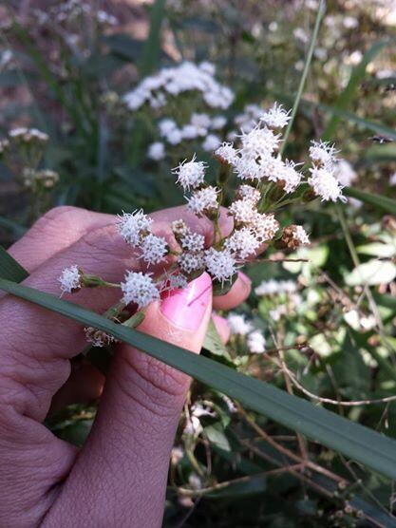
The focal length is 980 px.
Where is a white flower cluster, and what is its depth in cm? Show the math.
Position in the image: (179, 85)
Edges: (123, 96), (229, 88)
Span in the image = √((229 − 123)² + (96 − 88)²) = 106 px
Physical span ≈ 4.6 cm
Distance from the camera = focal length × physical span / span in the image = 980 × 4.6 / 106 = 42.5 cm
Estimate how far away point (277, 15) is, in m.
0.53
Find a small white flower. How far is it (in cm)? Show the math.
Position in the image: (258, 141)
Edges: (240, 148), (279, 137)
Span in the image = √((279 − 240)² + (148 − 137)²) = 41 px
Physical span ≈ 1.0 cm
Distance from the camera = focal length × physical span / span in the image = 980 × 1.0 / 41 = 23.9 cm
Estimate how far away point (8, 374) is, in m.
0.24
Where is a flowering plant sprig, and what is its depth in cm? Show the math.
Position in the image: (208, 205)
Edges: (88, 332), (328, 144)
Span in the image = √((328 − 88)² + (332 − 144)²) = 305 px
Physical span ≈ 7.4 cm
Distance from the camera = focal length × physical span / span in the image = 980 × 7.4 / 305 = 23.8 cm
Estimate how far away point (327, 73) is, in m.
0.50
